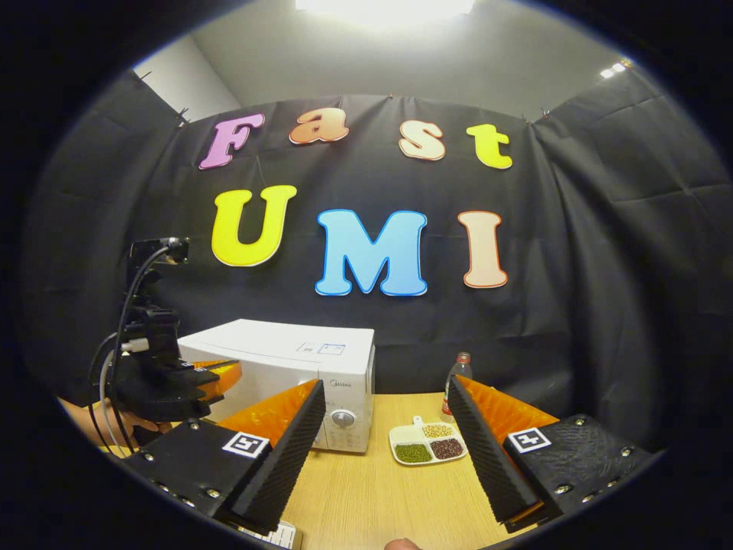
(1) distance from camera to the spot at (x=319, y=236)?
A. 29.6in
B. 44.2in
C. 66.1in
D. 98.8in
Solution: A
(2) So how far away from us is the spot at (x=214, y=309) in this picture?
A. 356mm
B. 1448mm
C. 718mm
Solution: C
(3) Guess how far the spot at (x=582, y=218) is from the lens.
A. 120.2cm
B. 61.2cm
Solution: B
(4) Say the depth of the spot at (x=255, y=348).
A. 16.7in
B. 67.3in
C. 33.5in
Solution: A
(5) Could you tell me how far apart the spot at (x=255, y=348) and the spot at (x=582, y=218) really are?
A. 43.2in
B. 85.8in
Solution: A
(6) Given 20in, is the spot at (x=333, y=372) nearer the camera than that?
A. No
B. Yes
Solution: B
